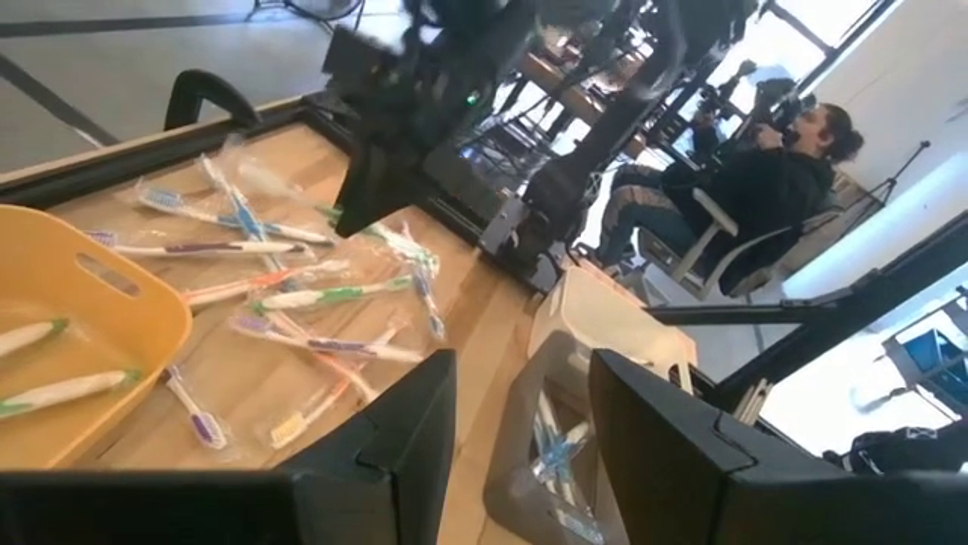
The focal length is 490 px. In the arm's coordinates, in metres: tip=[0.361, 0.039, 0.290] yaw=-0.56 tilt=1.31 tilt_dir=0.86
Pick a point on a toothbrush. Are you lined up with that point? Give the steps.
Toothbrush: pixel (82, 386)
Going straight down, the gripper lands: below the image
Error right in the image ≈ -0.153 m
Error up in the image ≈ 0.129 m
Image right, in the arm's axes = (cos(yaw), sin(yaw)) = (cos(-0.56), sin(-0.56)) = (0.847, -0.531)
Image up, in the arm's axes = (-sin(yaw), cos(yaw)) = (0.531, 0.847)
Move = error right × image right + error up × image up = -0.153 × (0.847, -0.531) + 0.129 × (0.531, 0.847) = (-0.061, 0.191) m
Target = tip + move = (0.361, 0.039) + (-0.061, 0.191) = (0.300, 0.230) m
Length of the move = √((-0.061)² + 0.191²) = 0.201 m
Lined up (within 0.02 m)? 0.201 ≥ 0.02, so no
